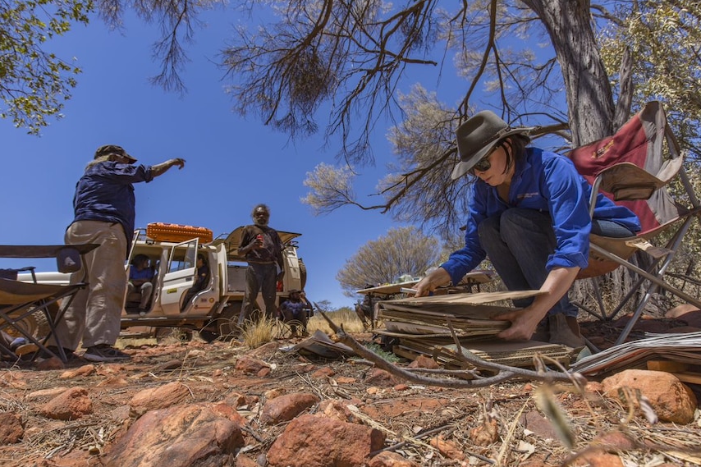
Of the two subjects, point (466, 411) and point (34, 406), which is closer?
point (466, 411)

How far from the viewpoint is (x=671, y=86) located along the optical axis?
6.07 metres

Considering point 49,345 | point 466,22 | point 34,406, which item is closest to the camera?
point 34,406

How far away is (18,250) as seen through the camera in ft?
8.56

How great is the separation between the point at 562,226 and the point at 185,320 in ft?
19.3

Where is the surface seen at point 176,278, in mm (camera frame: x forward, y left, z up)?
(6266, 2622, -678)

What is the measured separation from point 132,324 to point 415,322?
5.26 meters

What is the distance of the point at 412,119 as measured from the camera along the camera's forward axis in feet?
24.9

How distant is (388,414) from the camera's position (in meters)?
1.09

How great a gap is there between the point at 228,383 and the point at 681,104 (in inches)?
297

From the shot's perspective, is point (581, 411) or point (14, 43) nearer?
point (581, 411)

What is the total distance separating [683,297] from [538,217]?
774mm

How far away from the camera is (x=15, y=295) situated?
97.5 inches

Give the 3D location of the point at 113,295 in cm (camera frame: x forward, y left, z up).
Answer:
(288, 164, -43)

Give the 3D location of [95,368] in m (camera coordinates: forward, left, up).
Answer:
(2.18, 1.33, -0.70)

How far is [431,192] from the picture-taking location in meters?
6.76

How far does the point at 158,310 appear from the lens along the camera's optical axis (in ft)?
20.0

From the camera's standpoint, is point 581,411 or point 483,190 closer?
point 581,411

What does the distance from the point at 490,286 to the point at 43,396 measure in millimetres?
8587

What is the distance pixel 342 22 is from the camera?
520 centimetres

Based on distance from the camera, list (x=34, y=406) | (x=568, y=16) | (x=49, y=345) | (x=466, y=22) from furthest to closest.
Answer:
(x=466, y=22)
(x=568, y=16)
(x=49, y=345)
(x=34, y=406)

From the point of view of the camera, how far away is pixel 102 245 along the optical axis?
290 centimetres

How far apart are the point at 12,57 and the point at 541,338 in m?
6.79
